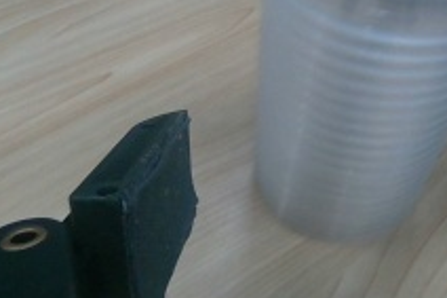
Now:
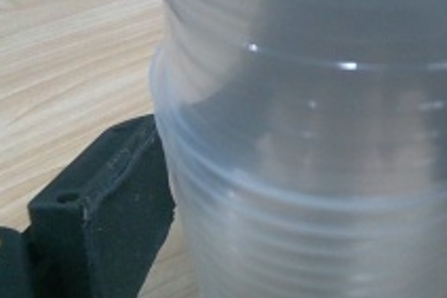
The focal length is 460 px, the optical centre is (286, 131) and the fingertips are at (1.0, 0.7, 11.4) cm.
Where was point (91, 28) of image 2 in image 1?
out of view
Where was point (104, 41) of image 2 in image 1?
out of view
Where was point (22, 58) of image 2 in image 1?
out of view
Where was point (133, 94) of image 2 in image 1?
[161, 16]
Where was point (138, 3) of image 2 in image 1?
out of view
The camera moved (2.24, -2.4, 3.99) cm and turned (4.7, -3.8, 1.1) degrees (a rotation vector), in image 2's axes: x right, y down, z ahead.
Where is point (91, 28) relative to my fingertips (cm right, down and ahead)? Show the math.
In image 1: out of view, so can't triangulate
Estimated depth ≈ 29.1 cm
Right of the camera = (x - centre x) × depth / focal length = (91 - 286) × 29.1 / 460 = -12.3 cm
Down from the camera = (y - centre y) × depth / focal length = (28 - 131) × 29.1 / 460 = -6.5 cm
Offset = (right, down, depth) - fingertips = (-12.3, -6.5, 29.1) - (1.0, 0.7, 11.4) = (-13.3, -7.2, 17.7) cm
Is that point where the fingertips would close? no
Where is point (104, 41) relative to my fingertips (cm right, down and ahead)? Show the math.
In image 1: out of view, so can't triangulate
Estimated depth ≈ 28.1 cm
Right of the camera = (x - centre x) × depth / focal length = (104 - 286) × 28.1 / 460 = -11.1 cm
Down from the camera = (y - centre y) × depth / focal length = (41 - 131) × 28.1 / 460 = -5.5 cm
Offset = (right, down, depth) - fingertips = (-11.1, -5.5, 28.1) - (1.0, 0.7, 11.4) = (-12.1, -6.2, 16.7) cm
Is that point where the fingertips would close? no
